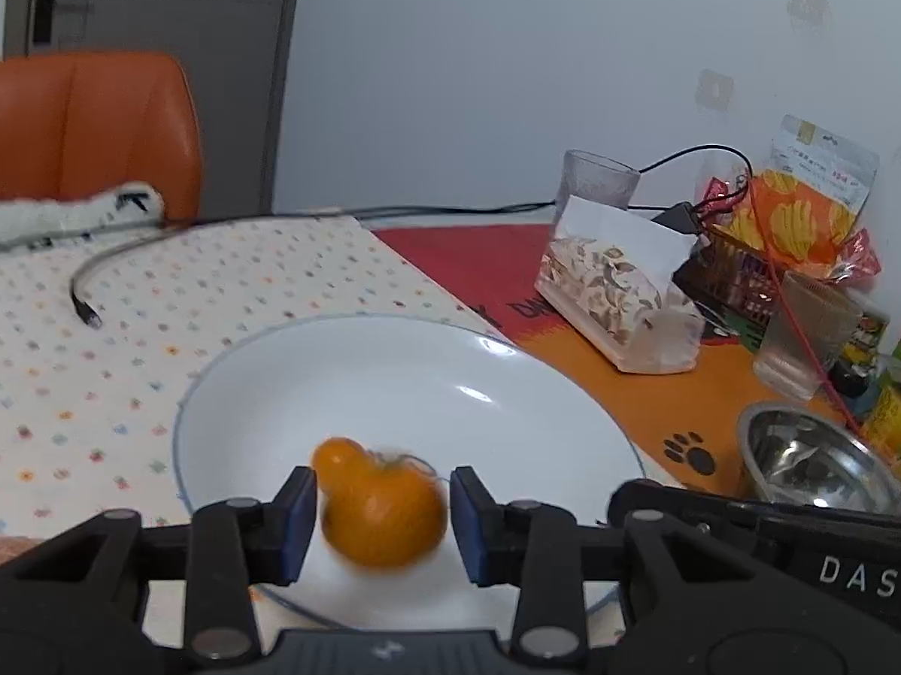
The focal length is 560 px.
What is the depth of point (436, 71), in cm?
109.6
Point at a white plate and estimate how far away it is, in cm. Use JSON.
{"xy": [449, 395], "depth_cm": 30.5}
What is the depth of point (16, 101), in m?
0.646
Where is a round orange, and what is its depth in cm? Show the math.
Location: (386, 521)
Edges: (335, 549), (438, 491)
Span in the image = sqrt((438 - 335)**2 + (549 - 491)**2) = 118 px
Real span ~ 3.1 cm
Depth = focal length * real span / span in the image = 560 * 3.1 / 118 = 14.7 cm
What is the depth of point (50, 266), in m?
0.396
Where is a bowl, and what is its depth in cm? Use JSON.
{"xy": [799, 456], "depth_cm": 27.9}
